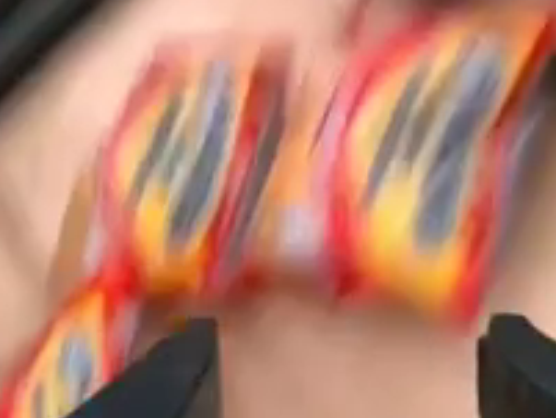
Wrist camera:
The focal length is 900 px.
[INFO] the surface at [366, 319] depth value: 378 millimetres.
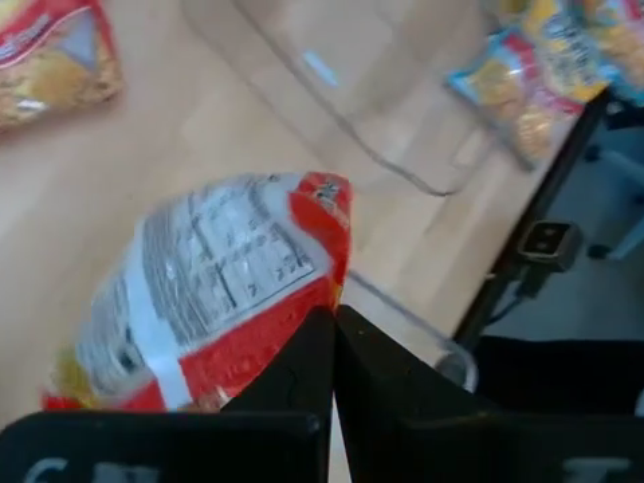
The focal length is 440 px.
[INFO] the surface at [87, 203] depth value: 304 millimetres.
